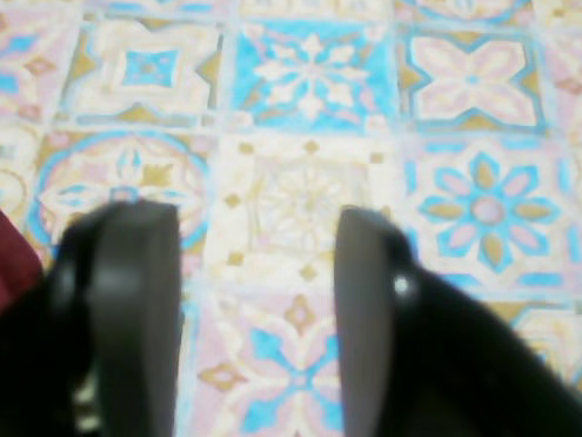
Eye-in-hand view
Would you say the spot at x=534, y=417 lies more than 10 centimetres from where the camera is? (Y/N)

N

How far off is the spot at x=581, y=310 from whoever took this picture (cm)?

29.6

What is the true 3D distance from the spot at x=57, y=86 to the spot at x=60, y=114 (cm)?

2.0

Need depth of the spot at x=6, y=145 from the camera. I need it in cm.

31.5

Does the camera see the spot at x=60, y=114 from a shorter distance than the spot at x=406, y=14? (Y/N)

Y

